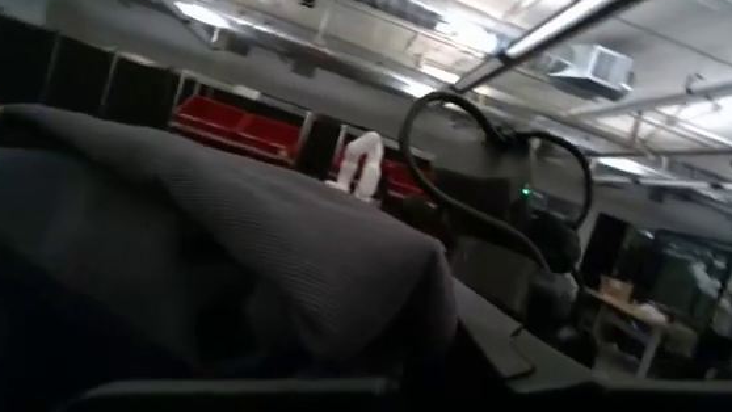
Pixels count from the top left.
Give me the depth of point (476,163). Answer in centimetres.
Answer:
Roughly 27.3 centimetres.
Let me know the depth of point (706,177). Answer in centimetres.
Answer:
Around 397.1 centimetres.
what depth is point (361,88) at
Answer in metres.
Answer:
Roughly 4.272 metres from the viewpoint.
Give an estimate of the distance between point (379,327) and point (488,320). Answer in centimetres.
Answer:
I'd say 2.0 centimetres.
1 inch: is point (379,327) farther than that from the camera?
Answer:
Yes.
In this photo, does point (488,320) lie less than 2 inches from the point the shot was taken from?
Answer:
No.
